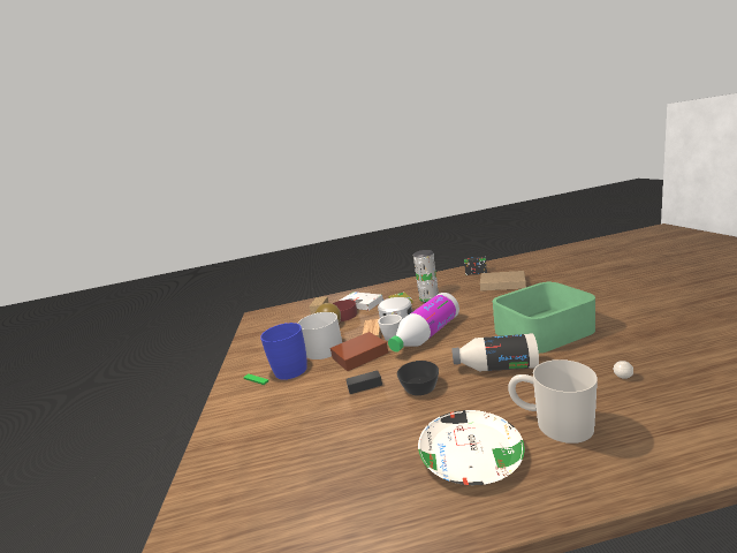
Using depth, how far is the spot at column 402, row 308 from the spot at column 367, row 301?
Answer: 15 centimetres
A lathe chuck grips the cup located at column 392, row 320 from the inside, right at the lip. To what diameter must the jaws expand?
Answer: 5 centimetres
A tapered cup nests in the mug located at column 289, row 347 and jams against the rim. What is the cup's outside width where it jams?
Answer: 8 centimetres
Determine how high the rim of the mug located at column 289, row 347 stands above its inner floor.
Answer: 9 centimetres
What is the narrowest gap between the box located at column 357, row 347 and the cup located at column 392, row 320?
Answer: 2 centimetres
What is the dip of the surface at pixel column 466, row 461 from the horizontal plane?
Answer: 0 degrees
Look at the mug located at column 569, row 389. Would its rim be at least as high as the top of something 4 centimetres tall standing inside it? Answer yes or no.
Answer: yes
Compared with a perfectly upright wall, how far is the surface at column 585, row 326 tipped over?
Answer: 0 degrees
